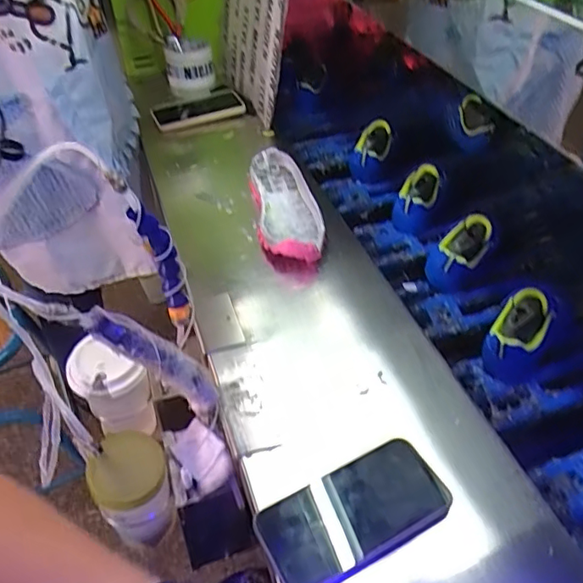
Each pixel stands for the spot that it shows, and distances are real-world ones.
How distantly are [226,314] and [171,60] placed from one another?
80.5 cm

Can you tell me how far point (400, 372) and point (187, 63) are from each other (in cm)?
91.8

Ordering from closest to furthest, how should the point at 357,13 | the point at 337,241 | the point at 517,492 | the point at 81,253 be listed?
the point at 517,492 < the point at 337,241 < the point at 81,253 < the point at 357,13

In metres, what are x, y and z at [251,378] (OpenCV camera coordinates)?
(-0.044, 0.096, 0.608)

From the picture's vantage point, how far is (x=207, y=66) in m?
1.22

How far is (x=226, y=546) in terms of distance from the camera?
653 mm

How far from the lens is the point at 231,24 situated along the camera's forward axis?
111.7 centimetres

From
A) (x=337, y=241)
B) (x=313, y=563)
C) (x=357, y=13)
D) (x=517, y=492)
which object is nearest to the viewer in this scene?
(x=313, y=563)

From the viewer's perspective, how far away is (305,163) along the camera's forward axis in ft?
3.39

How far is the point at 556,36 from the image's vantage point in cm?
102.9

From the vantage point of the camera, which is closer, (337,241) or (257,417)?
(257,417)

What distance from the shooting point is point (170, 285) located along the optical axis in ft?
2.07

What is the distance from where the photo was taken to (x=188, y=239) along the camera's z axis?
1.21 metres

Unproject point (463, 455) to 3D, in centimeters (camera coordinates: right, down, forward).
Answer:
(16.7, 16.0, 53.7)

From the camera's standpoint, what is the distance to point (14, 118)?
804 millimetres

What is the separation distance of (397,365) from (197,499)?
0.826ft

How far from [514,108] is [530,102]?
0.03 meters

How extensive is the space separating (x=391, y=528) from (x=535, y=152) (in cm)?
82.8

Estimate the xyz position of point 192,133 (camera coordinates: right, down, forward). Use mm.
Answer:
(-205, -328, 1146)

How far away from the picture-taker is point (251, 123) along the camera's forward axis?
3.611ft

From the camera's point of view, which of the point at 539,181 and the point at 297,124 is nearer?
the point at 539,181

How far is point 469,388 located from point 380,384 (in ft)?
0.39
